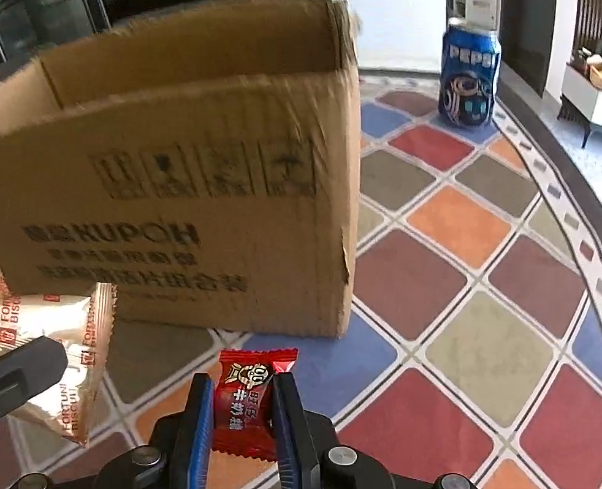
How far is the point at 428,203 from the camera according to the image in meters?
0.286

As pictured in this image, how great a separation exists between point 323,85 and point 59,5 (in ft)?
5.894

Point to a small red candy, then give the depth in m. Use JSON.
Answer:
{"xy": [246, 400], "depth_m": 0.102}

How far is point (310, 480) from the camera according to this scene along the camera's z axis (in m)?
0.067

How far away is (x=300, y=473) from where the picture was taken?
6.9 centimetres

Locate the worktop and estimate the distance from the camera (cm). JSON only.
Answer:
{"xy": [452, 290], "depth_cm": 22.7}

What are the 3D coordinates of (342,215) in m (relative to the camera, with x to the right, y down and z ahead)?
(0.015, -0.011, 0.137)

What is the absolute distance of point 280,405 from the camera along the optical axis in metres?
0.093

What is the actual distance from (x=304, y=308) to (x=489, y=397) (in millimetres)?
114

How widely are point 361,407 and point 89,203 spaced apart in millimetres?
163

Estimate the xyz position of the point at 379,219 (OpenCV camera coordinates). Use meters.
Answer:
(0.058, -0.019, 0.276)

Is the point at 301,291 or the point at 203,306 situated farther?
the point at 203,306

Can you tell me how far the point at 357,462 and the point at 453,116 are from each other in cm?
37.8

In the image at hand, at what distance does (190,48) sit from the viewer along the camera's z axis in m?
0.223

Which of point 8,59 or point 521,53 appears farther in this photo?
point 521,53

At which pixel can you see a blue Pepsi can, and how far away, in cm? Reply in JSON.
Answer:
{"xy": [470, 75], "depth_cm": 32.2}

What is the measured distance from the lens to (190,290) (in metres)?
0.184

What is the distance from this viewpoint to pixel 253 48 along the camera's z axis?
0.222 m

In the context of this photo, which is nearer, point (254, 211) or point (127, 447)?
point (254, 211)

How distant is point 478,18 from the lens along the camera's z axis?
261.6 centimetres
